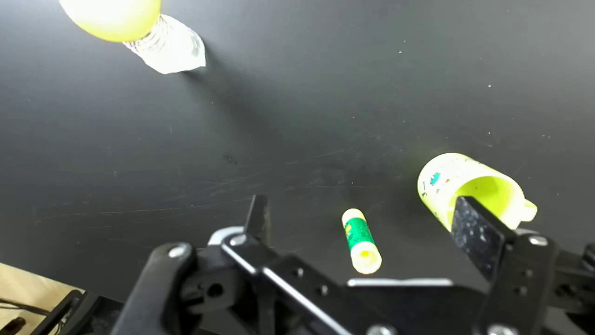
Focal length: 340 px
Question: I'd like to know the distance between the spot at [143, 228] and the mug at [439, 179]. Answer in inches. Leave out the unit.
Answer: 15.9

Question: Judge whether the glue stick at [358, 233] lies more than 8 in away from the camera.
Answer: Yes.

Question: Please report the distance between the lens and the spot at [438, 201]. Answer in inches. Leave out the unit.
Answer: 15.3

Question: Quick one: depth of the mug at [439, 179] in inches? Leave out the unit.
Answer: 15.8

Question: Estimate the real-world distance between the spot at [130, 31] and the glue stick at [358, 233]. Answer in inches. Leave out the unit.
Answer: 12.0

Question: what depth is the spot at [374, 276] at
Answer in inches. Leave out the unit.
Answer: 19.9

